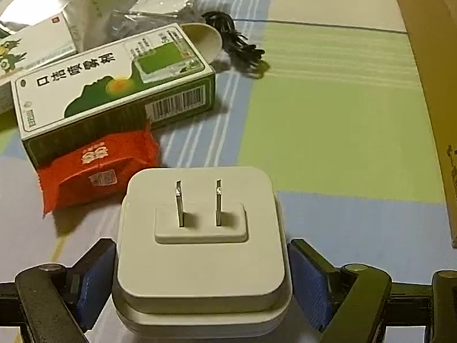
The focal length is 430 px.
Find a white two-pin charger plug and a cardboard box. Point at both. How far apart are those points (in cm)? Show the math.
White two-pin charger plug: at (201, 238), depth: about 12.6 cm
Cardboard box: at (153, 78), depth: about 24.0 cm
Offset across the image: about 7.1 cm
Depth offset = 24.0 - 12.6 = 11.4 cm
Distance = sqrt(offset across the image^2 + depth offset^2) = sqrt(7.1^2 + 11.4^2) = 13.4 cm
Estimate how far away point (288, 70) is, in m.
0.289
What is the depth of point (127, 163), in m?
0.207
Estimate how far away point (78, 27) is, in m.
0.301
